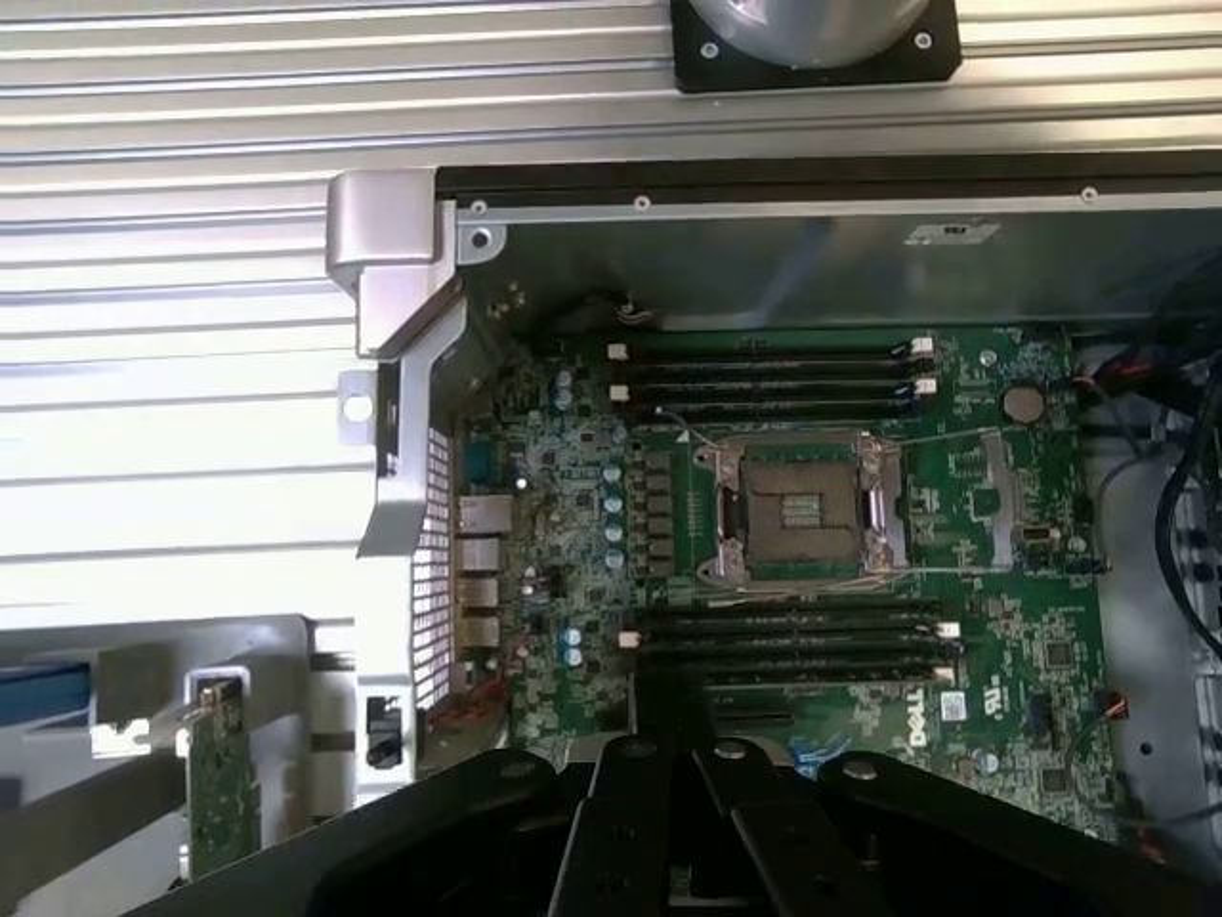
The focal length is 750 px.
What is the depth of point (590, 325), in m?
0.363
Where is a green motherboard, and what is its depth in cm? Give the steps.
Pixel: (833, 524)
Endpoints: (461, 581), (1095, 581)
Apparent size = 1095 - 461 = 634 px
True size ~ 30.3 cm
Distance = focal length * true size / apparent size = 750 * 30.3 / 634 = 35.8 cm
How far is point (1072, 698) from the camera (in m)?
0.353
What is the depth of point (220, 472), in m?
0.393
